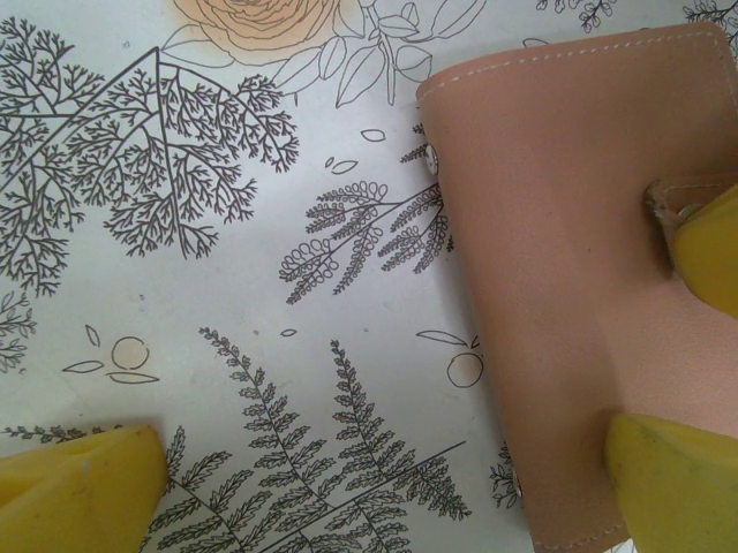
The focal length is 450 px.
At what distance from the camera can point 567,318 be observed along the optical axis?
9.2cm

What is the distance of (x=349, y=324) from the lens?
0.330 ft

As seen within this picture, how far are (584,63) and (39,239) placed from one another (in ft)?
0.399

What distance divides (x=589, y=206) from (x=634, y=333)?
2.8 cm

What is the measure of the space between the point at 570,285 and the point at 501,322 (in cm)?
1.6

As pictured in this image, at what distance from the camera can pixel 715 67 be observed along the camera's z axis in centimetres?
10.2

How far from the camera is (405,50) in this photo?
10.7cm

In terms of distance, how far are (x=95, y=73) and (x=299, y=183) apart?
0.051 metres

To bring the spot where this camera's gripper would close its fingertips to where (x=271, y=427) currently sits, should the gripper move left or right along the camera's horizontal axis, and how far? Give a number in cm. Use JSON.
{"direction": "left", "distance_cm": 2.4}

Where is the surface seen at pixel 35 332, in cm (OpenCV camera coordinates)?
(-7.1, 1.2, 9.3)

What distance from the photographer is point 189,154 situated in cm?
9.9

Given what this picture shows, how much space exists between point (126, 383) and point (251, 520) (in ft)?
0.130

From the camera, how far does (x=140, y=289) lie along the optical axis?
0.096 m

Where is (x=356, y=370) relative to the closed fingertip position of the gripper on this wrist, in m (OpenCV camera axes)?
(-0.005, -0.014, 0.007)

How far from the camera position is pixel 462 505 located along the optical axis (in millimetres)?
101

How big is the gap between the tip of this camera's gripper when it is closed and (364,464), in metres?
0.010

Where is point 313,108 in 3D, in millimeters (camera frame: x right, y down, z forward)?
(-14, -39, 103)

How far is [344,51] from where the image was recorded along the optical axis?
0.344 ft

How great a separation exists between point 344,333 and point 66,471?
0.055 m

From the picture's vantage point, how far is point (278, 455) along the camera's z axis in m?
0.097

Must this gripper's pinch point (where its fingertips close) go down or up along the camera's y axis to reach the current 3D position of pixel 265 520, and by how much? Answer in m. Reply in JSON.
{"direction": "down", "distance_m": 0.018}

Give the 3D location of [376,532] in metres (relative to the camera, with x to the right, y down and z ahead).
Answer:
(0.001, 0.056, 0.098)
